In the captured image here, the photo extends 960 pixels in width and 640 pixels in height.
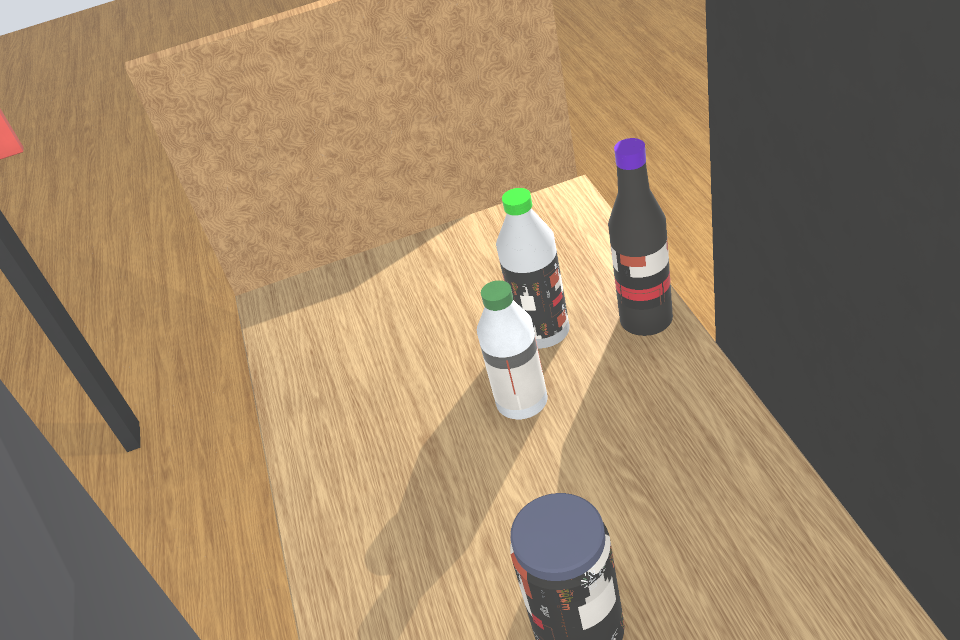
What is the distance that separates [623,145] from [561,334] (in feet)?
0.792

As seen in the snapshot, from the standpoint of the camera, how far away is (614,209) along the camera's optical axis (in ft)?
3.198

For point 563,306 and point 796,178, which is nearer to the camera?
point 563,306

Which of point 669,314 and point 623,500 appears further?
point 669,314

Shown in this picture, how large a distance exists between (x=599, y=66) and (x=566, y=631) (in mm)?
2919

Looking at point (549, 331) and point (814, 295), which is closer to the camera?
point (549, 331)

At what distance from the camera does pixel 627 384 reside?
3.321 ft

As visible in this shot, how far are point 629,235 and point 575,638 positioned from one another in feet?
1.347

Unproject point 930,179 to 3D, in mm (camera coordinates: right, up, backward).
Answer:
(424, 132, -892)

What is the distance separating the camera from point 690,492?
2.946ft

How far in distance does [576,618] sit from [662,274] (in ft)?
1.354

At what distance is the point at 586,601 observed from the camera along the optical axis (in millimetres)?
718

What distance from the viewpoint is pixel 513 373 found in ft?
3.142

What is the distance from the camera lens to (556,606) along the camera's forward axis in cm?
71.9

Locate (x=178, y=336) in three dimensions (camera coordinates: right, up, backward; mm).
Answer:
(-868, -47, -2724)

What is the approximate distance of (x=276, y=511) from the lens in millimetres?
976

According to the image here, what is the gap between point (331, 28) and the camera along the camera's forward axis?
114.9cm

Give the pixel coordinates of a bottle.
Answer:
[639,246]
